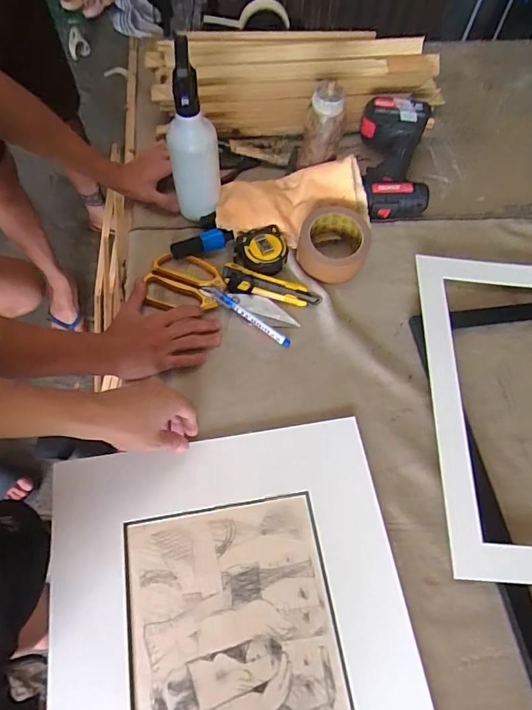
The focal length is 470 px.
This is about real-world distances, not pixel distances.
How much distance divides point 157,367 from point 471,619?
1.492 feet

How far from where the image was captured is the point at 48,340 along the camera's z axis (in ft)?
1.693

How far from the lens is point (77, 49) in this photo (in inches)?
79.84

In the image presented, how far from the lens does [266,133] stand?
811mm

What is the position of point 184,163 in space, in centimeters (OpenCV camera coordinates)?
(-11.1, -26.1, 63.5)

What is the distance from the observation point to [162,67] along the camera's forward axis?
32.73 inches

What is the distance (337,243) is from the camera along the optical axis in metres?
0.729

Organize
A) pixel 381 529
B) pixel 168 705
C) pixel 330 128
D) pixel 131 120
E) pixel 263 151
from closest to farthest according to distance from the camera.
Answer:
1. pixel 168 705
2. pixel 381 529
3. pixel 330 128
4. pixel 263 151
5. pixel 131 120

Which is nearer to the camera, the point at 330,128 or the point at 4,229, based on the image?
the point at 330,128

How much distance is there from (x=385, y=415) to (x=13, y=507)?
1.686 ft

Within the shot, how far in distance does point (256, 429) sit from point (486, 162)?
2.253ft

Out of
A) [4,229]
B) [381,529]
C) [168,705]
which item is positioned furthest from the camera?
[4,229]

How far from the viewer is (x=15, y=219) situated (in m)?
1.216

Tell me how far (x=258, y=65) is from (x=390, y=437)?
65.8 cm

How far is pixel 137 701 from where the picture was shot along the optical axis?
17.58 inches

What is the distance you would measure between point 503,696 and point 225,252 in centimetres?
62.2

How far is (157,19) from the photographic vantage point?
7.421 ft

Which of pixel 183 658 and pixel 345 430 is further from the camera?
pixel 345 430

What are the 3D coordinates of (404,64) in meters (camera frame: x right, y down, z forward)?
(0.249, -0.522, 0.837)

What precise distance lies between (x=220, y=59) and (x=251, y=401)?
23.98 inches

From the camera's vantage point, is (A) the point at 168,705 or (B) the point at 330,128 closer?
(A) the point at 168,705

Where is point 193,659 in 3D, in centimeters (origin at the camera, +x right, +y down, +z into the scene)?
(-7.3, 30.4, 46.3)

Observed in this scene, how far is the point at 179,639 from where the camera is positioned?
1.540ft
